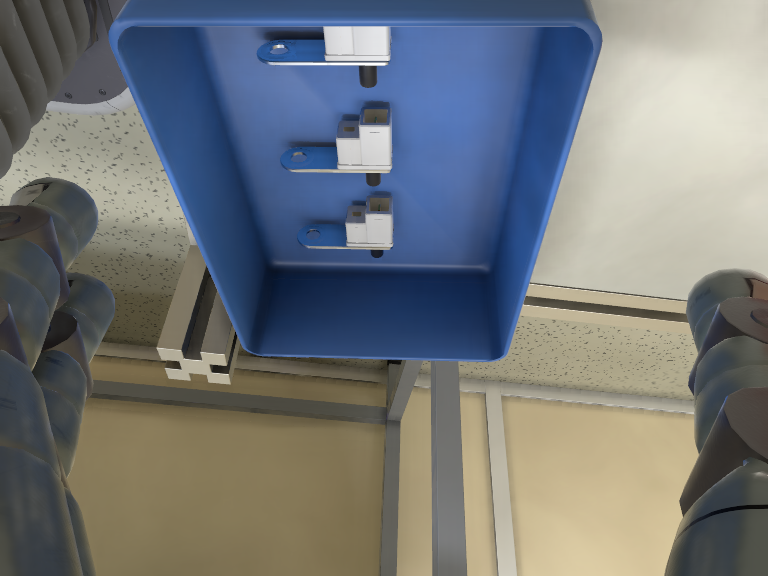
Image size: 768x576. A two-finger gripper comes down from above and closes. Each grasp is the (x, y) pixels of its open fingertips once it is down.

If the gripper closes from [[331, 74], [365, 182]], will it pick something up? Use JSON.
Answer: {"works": true}

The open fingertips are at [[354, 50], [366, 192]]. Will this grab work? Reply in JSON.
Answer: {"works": false, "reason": "blocked"}

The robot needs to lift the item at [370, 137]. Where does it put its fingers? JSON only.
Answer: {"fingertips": [[349, 69], [359, 180]]}

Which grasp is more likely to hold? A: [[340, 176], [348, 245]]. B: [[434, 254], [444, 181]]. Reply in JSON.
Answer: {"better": "A", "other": "misses"}

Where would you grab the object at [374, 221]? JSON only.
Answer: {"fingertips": [[293, 201], [447, 204]]}

